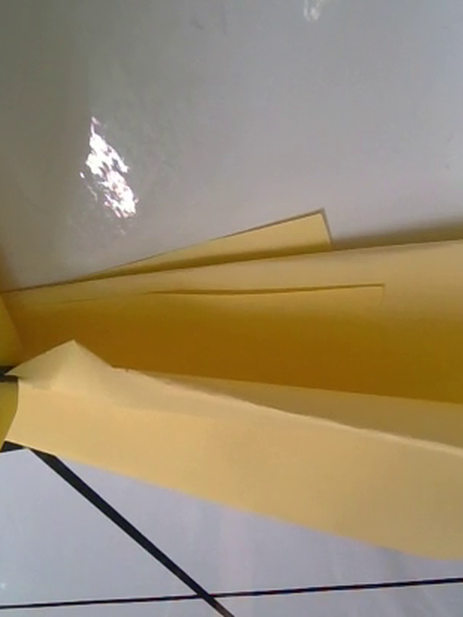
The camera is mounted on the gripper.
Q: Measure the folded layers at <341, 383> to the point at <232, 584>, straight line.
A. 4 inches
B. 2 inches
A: A
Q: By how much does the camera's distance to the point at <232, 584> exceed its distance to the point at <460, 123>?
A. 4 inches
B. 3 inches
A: A
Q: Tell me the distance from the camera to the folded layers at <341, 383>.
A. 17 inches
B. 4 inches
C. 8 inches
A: B
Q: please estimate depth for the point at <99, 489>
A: 5 inches.
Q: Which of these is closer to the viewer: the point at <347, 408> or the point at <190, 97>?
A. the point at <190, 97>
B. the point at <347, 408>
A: A
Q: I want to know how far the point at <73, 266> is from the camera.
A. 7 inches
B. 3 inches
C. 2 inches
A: B
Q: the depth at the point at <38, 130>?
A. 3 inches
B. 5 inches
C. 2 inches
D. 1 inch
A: A
